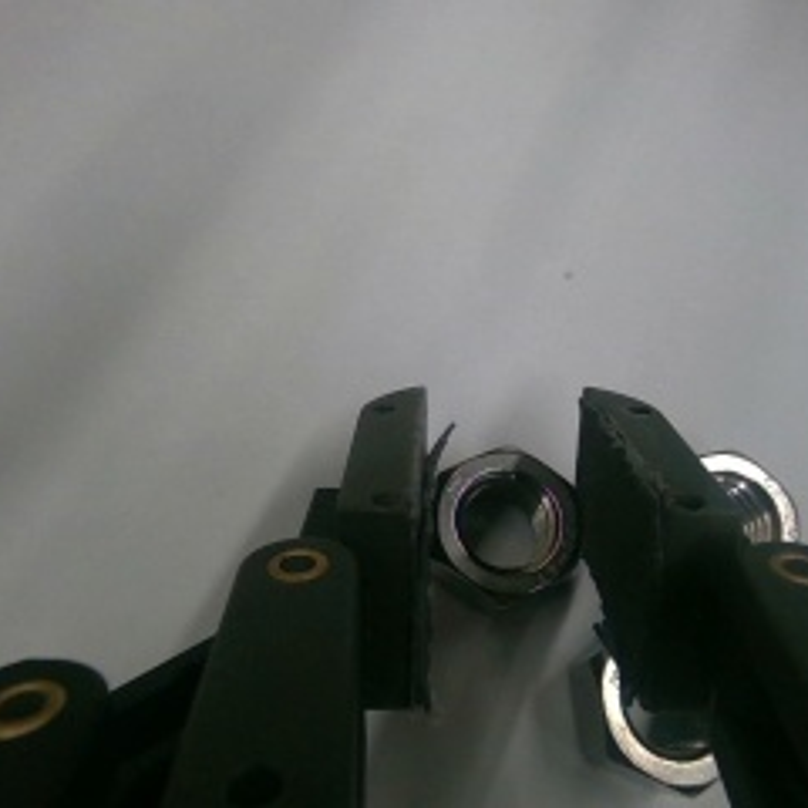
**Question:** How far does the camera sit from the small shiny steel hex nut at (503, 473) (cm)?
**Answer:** roughly 9.5 cm

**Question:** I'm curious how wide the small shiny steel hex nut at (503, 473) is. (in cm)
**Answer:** roughly 1.8 cm

